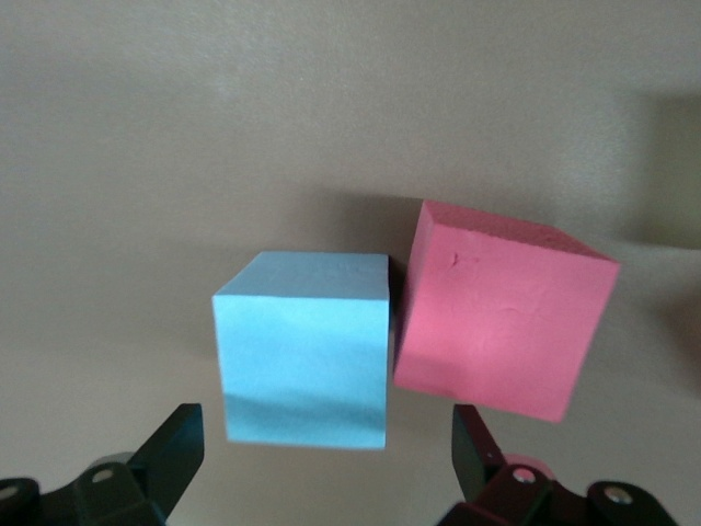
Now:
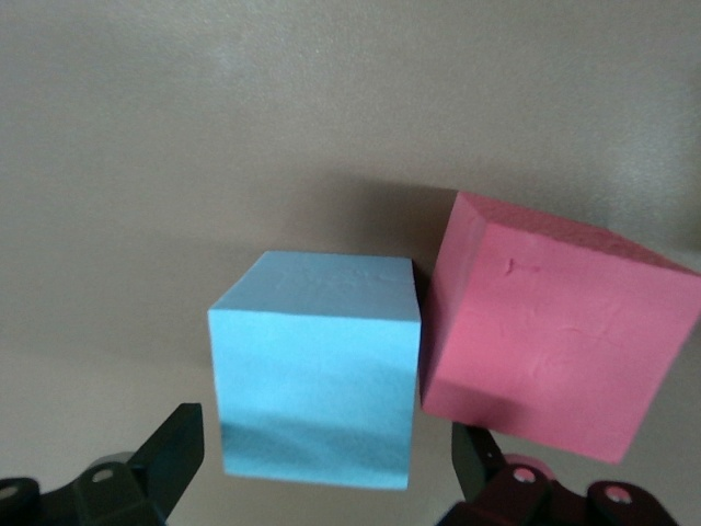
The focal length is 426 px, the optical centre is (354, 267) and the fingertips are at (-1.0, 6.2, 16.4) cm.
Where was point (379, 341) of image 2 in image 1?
[354, 320]
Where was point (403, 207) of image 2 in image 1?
[379, 211]
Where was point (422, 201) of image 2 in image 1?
[395, 205]
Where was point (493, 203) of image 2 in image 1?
[449, 208]
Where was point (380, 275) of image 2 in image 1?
[359, 268]
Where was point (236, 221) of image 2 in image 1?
[234, 226]
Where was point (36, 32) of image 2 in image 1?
[63, 69]
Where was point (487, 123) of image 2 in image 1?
[448, 136]
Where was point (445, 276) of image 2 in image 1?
[412, 269]
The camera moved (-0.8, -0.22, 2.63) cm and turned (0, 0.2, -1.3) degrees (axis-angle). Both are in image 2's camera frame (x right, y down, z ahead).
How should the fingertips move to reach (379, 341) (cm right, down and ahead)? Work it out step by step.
Same point in image 1: (354, 320)
Lens distortion: small
Without the rotation = (354, 320) rotated by (0, -0.2, 1.3) degrees = (351, 320)
Disparity in x = 351 - 379 = -28 px
Pixels from centre = 351 - 354 = -3 px
Depth = (focal length × move right - pixels from centre × move ahead) / disparity = (426 × (-0.8) - (-3) × 2.63) / (-28) = (-340.8 - (-7.89)) / (-28) = -332.91 / (-28) = 11.9 cm
Right of the camera = (x - centre x) × depth / focal length = (379 - 354) × 11.9 / 426 = 0.7 cm
Down from the camera = (y - centre y) × depth / focal length = (341 - 267) × 11.9 / 426 = 2.1 cm
From the fingertips = (right, down, depth) - fingertips = (0.7, 2.1, 11.9) - (-1.0, 6.2, 16.4) = (1.7, -4.1, -4.5) cm
Between the fingers? no
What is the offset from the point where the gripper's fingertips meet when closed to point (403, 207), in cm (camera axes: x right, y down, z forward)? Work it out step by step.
Same point in image 1: (379, 211)
Lens distortion: small
Without the rotation = (379, 211) rotated by (0, -0.2, 1.3) degrees = (379, 212)
Disparity in x = 379 - 403 = -24 px
Pixels from centre = 379 - 354 = 25 px
Depth = (focal length × move right - pixels from centre × move ahead) / disparity = (426 × (-0.8) - 25 × 2.63) / (-24) = (-340.8 - 65.75) / (-24) = -406.55 / (-24) = 16.9 cm
Right of the camera = (x - centre x) × depth / focal length = (403 - 354) × 16.9 / 426 = 1.9 cm
Down from the camera = (y - centre y) × depth / focal length = (207 - 267) × 16.9 / 426 = -2.4 cm
From the fingertips = (right, down, depth) - fingertips = (1.9, -2.4, 16.9) - (-1.0, 6.2, 16.4) = (2.9, -8.6, 0.5) cm
Between the fingers? no
